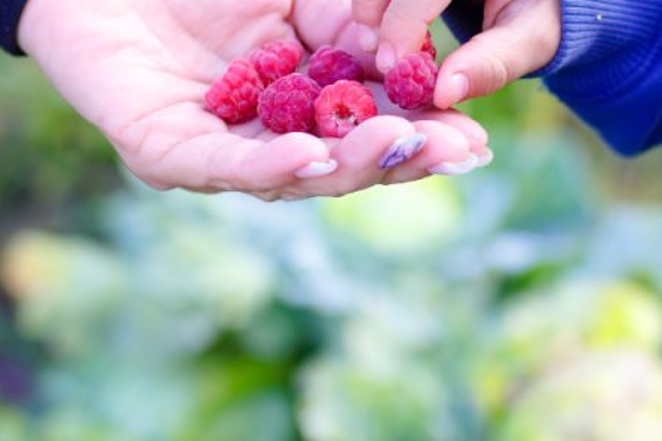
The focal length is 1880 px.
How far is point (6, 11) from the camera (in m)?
0.637
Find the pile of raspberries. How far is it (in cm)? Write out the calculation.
Location: (315, 88)
Endpoints: (205, 94), (434, 82)
Apparent span = sqrt((434 - 205)^2 + (94 - 82)^2) = 229 px
Real span ≈ 7.0 cm
Depth = focal length * real span / apparent span = 1880 * 7.0 / 229 = 57.5 cm
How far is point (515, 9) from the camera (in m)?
0.567
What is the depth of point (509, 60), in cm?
55.1
